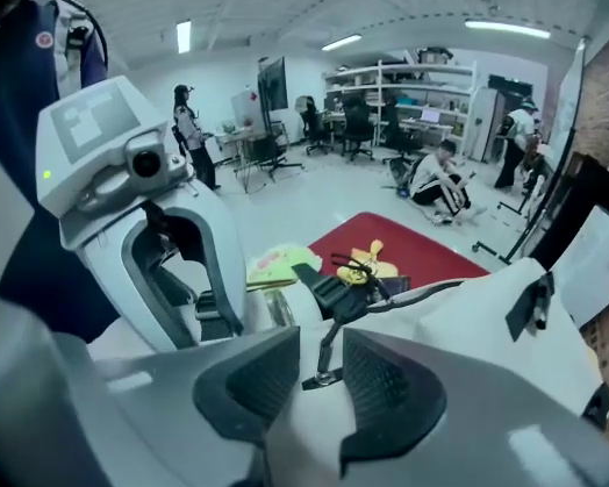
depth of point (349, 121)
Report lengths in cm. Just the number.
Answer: 283.3
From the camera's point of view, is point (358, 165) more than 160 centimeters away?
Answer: yes
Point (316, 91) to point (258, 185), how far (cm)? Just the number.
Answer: 350.8
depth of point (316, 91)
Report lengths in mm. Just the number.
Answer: 3787
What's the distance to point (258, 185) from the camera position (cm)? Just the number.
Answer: 260.8
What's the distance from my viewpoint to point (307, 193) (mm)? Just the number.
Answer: 2204
